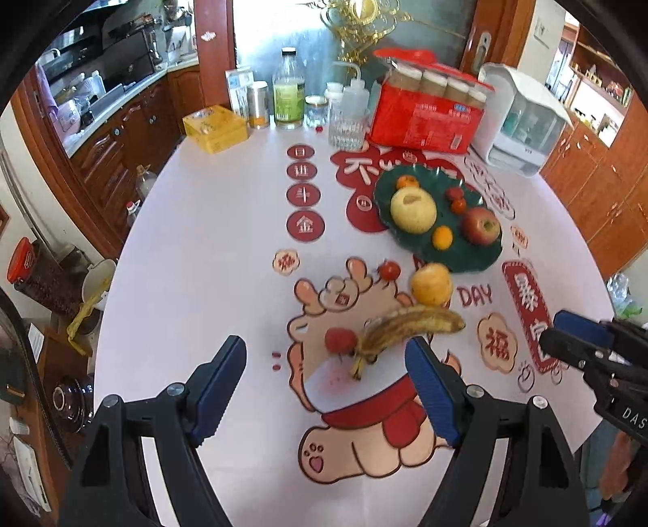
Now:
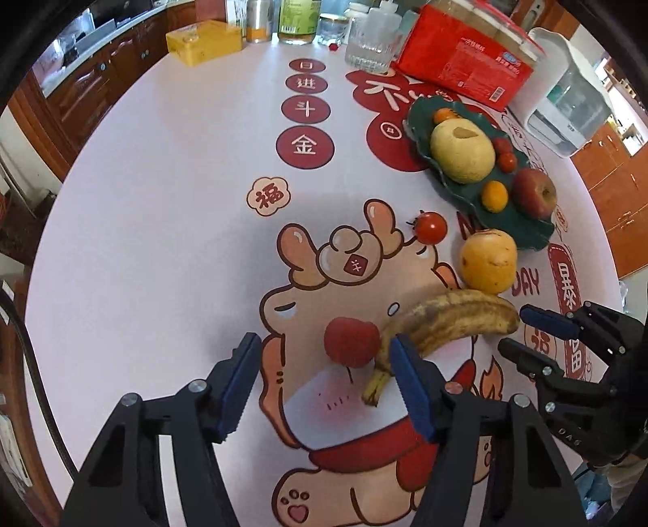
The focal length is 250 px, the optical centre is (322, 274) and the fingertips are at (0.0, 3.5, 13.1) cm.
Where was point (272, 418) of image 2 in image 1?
[297, 392]
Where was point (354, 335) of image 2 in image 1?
[341, 337]
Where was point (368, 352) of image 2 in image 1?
[350, 347]
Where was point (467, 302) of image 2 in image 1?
[411, 312]
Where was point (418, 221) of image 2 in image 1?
[380, 268]
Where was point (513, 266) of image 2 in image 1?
[445, 286]
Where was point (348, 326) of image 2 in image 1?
[337, 332]
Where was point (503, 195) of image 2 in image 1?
[447, 236]
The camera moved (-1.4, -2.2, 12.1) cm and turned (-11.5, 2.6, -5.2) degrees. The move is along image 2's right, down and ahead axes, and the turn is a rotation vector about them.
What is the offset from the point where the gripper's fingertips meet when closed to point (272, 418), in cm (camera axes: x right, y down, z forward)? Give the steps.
Same point in image 1: (297, 392)
Lens distortion: large, but it mostly cancels out here
Without the rotation = (297, 392) rotated by (11.5, -2.6, 5.2) degrees = (280, 333)
Shift in y = 333 - 418 = -85 px
Pixels from centre = 333 - 274 = 59 px
Depth = (focal length * move down - pixels from centre * move ahead) / shift = (250 * (-2.2) - 59 * 12.1) / (-85) = (-550 - 713.9) / (-85) = -1263.9 / (-85) = 14.9 cm
Right of the camera ~ -3.4 cm
Down from the camera ~ 9.9 cm
Offset = (right, down, depth) - fingertips = (-3.4, 9.9, 14.9) - (0.0, 3.5, 13.1) = (-3.4, 6.4, 1.8) cm
Would the fingertips close on that exact spot? no
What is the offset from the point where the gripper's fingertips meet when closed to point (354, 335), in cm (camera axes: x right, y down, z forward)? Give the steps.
Same point in image 1: (341, 337)
Lens distortion: small
Without the rotation = (341, 337) rotated by (11.5, -2.6, 5.2) degrees = (326, 286)
Shift in y = 286 - 335 = -49 px
Pixels from centre = 286 - 274 = 12 px
Depth = (focal length * move down - pixels from centre * move ahead) / shift = (250 * (-2.2) - 12 * 12.1) / (-49) = (-550 - 145.2) / (-49) = -695.2 / (-49) = 14.2 cm
Right of the camera = (x - centre x) * depth / focal length = (354 - 322) * 14.2 / 250 = 1.8 cm
Down from the camera = (y - centre y) * depth / focal length = (335 - 274) * 14.2 / 250 = 3.5 cm
Offset = (right, down, depth) - fingertips = (1.8, 3.5, 14.2) - (0.0, 3.5, 13.1) = (1.8, 0.0, 1.1) cm
Would the fingertips close on that exact spot? maybe
